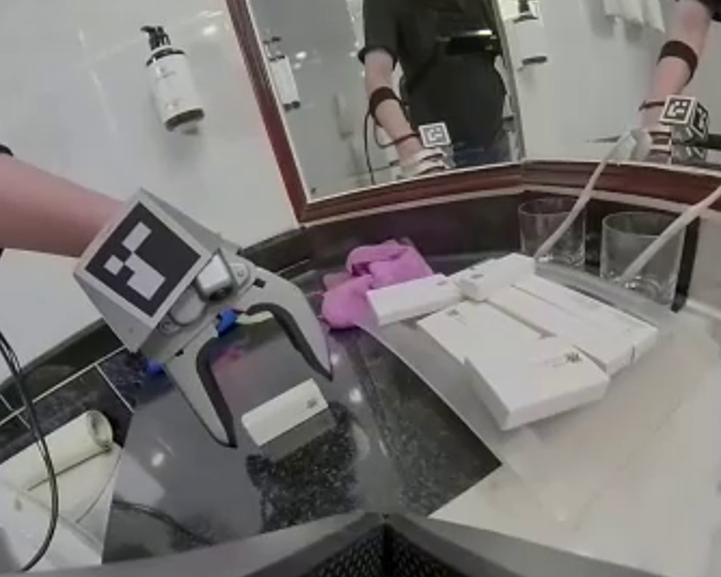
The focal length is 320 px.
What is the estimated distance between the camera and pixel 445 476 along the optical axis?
0.184 metres

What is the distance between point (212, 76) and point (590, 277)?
0.609m

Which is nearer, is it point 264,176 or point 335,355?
point 335,355

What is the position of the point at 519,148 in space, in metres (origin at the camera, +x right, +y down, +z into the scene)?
(0.209, -0.196, 0.405)

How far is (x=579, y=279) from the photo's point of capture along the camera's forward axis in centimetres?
25.7

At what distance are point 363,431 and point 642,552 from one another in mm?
205

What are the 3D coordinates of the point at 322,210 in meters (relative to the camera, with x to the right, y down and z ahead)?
(-0.067, -0.138, 0.579)

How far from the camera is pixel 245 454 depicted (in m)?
0.254

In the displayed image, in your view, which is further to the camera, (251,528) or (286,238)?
(286,238)

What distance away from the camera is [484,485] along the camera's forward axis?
0.170 meters

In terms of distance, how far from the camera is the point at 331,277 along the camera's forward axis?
570mm

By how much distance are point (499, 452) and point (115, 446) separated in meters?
0.748

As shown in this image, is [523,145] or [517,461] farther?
[523,145]

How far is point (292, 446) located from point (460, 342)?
0.532ft

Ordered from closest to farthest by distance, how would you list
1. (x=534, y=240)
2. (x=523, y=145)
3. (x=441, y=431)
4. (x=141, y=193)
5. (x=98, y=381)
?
1. (x=141, y=193)
2. (x=441, y=431)
3. (x=534, y=240)
4. (x=523, y=145)
5. (x=98, y=381)

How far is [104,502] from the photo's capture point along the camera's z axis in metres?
0.429

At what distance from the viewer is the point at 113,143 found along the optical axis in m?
0.459

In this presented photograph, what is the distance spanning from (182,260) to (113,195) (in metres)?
0.432

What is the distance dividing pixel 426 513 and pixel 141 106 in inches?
25.94

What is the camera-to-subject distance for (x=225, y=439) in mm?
232

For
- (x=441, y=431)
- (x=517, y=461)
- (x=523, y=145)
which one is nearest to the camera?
(x=517, y=461)

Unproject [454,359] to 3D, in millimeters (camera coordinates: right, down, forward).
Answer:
(66, 49, 219)

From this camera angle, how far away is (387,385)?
28.5 centimetres
